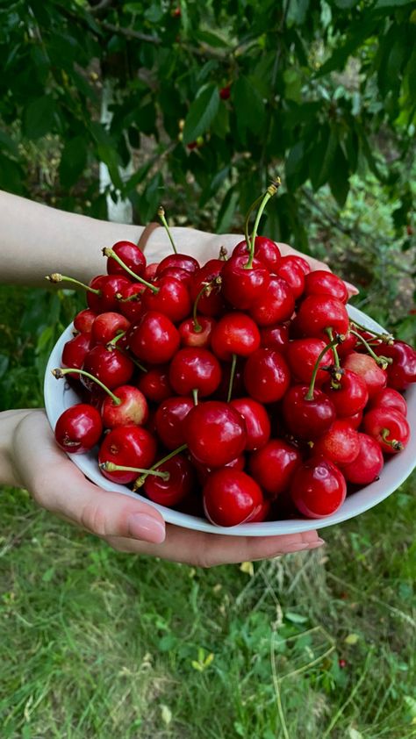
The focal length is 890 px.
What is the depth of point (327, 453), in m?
0.378
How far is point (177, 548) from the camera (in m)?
0.409
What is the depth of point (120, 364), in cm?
39.1
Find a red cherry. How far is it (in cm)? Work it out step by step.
Position in the image: (318, 488)
Opposite edges: (318, 518), (319, 456)
Apparent size = √((319 − 318)² + (518 − 456)²) = 62 px
True size ≈ 2.5 cm
Distance = focal length × true size / apparent size = 890 × 2.5 / 62 = 35.9 cm
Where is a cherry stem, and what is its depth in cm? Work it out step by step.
Position in the image: (259, 215)
Opposite edges: (245, 268), (276, 177)
Apparent size = √((276 − 245)² + (268 − 177)²) = 96 px
True size ≈ 4.2 cm
Distance = focal length × true size / apparent size = 890 × 4.2 / 96 = 38.9 cm
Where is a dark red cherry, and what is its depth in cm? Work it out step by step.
Position in the image: (78, 428)
Opposite edges: (64, 451), (92, 407)
Apparent size = √((92 − 64)² + (451 − 407)²) = 52 px
True size ≈ 2.2 cm
Distance = focal length × true size / apparent size = 890 × 2.2 / 52 = 37.7 cm
